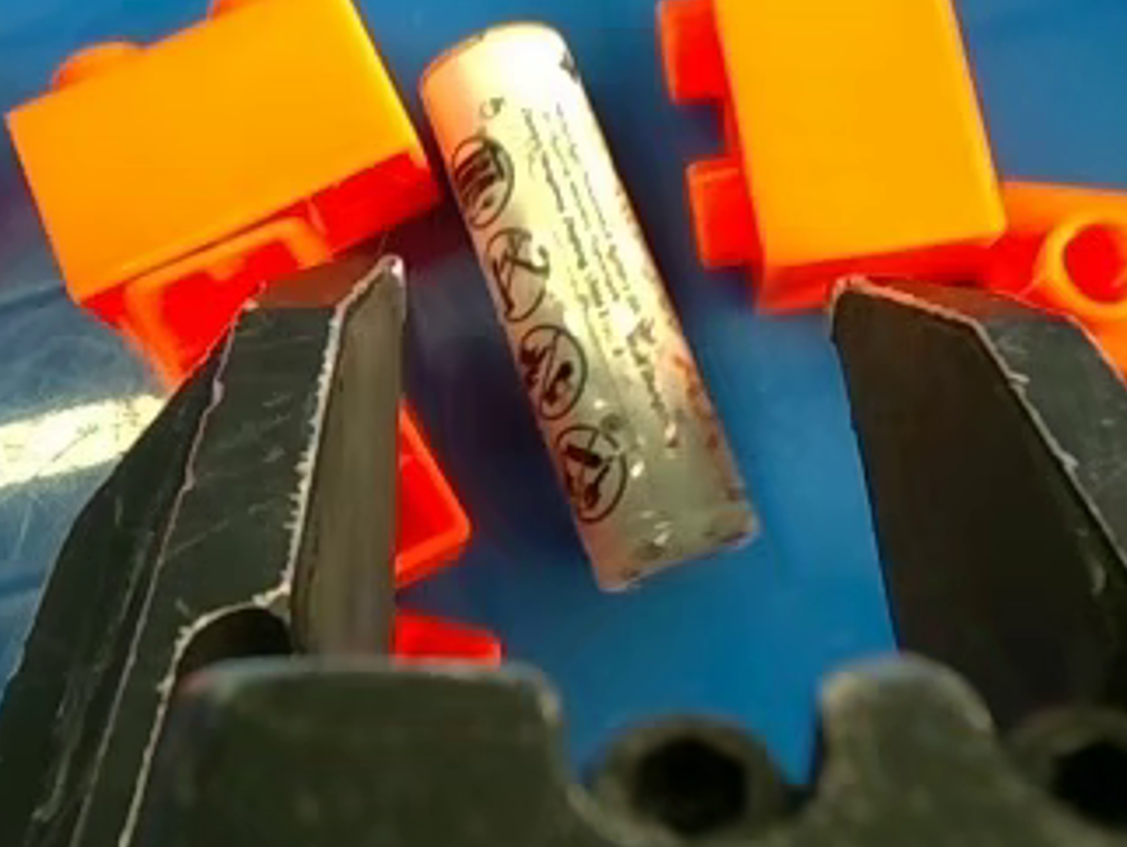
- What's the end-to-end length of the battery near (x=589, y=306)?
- 4.5 centimetres.
